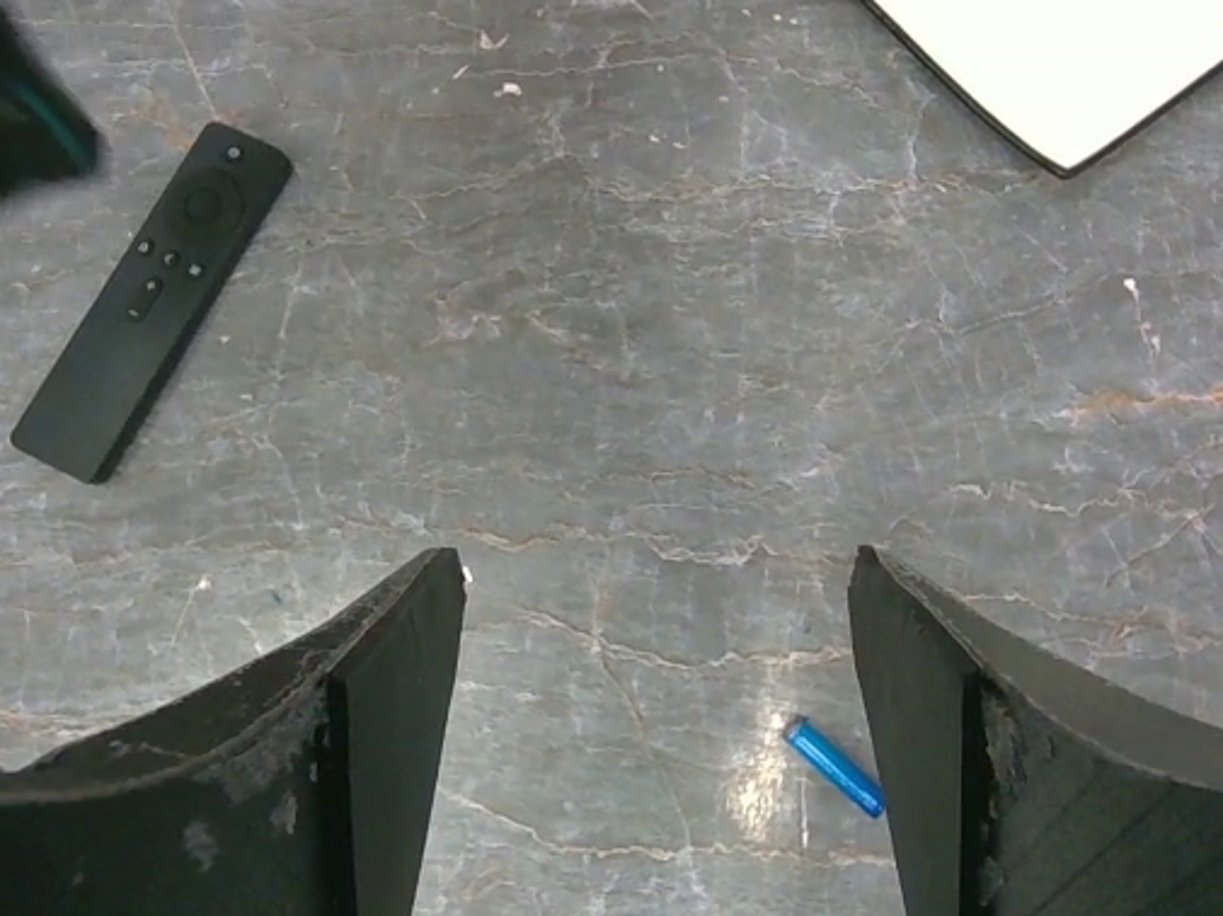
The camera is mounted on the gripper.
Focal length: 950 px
Q1. Ignore everything else; how wide is the remote control at <119, 359>?
A1. 1.6 inches

Q2. Quick question, how long is the remote control at <119, 359>?
A2. Looks like 5.9 inches.

Q3. Between the remote control at <119, 359> and the blue battery at <807, 740>, how far is it?
A3. Straight line: 11.7 inches.

